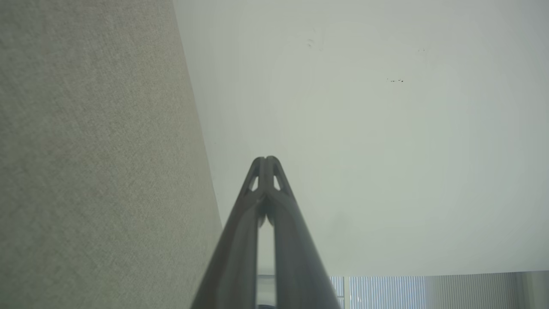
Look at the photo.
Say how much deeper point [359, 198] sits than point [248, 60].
About 28.7 centimeters

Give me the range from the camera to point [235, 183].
About 78.6 centimeters

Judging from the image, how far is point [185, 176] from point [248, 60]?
About 36.7 centimeters

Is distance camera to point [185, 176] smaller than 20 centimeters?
No

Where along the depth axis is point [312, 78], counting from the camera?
About 56.8 centimeters

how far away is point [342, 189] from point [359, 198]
About 9.1 centimeters

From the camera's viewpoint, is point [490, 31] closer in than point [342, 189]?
Yes

